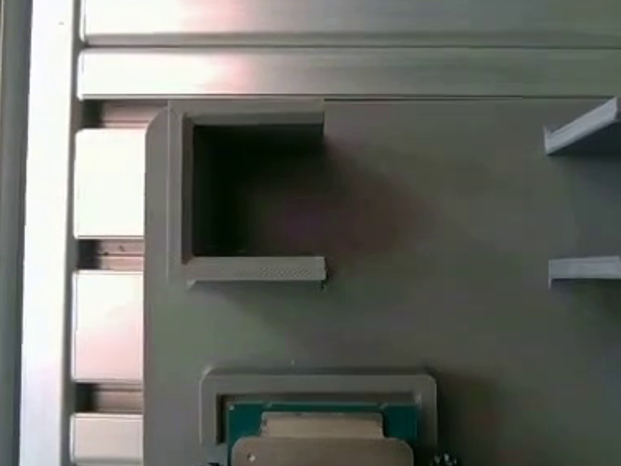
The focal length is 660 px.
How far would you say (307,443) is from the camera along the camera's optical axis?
152 mm

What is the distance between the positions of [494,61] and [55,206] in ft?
0.427

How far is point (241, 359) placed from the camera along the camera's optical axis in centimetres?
17.2

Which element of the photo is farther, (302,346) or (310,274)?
(302,346)

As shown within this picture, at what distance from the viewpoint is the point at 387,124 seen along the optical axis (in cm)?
17.7

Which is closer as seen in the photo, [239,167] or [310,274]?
[310,274]

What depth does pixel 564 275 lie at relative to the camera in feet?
0.542

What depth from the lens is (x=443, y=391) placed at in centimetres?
17.3

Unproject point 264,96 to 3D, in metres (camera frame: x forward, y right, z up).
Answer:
(0.185, -0.013, 0.039)

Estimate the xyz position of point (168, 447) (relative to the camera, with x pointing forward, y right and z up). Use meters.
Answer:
(0.170, -0.037, -0.056)

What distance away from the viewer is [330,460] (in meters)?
0.151

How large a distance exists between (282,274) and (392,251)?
0.157ft

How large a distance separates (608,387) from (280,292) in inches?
3.53

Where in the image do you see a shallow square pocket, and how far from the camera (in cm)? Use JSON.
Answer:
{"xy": [318, 389], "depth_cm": 16.4}

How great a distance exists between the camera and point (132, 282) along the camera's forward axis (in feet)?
0.588

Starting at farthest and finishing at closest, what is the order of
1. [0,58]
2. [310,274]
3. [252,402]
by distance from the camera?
[0,58] → [252,402] → [310,274]

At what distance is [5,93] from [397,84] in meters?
0.112

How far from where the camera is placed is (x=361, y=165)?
0.579ft

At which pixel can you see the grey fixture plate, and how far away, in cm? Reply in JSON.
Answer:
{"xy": [483, 358], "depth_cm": 17.4}
